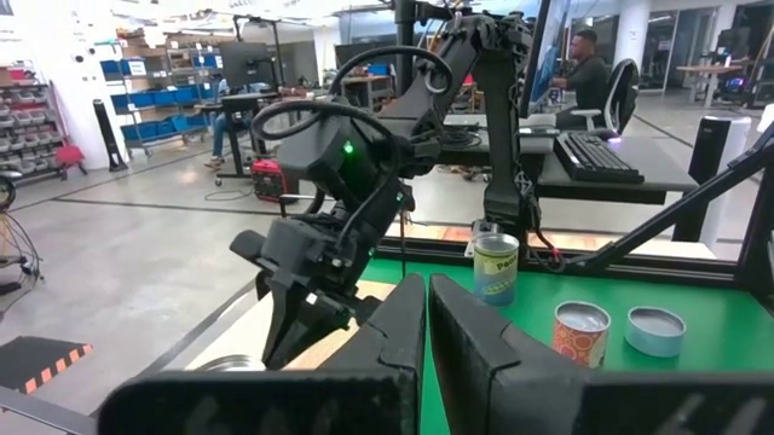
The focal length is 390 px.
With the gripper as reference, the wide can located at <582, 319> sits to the right.
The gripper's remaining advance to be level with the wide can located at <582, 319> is 0.317 m.
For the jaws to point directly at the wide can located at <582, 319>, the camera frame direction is down.
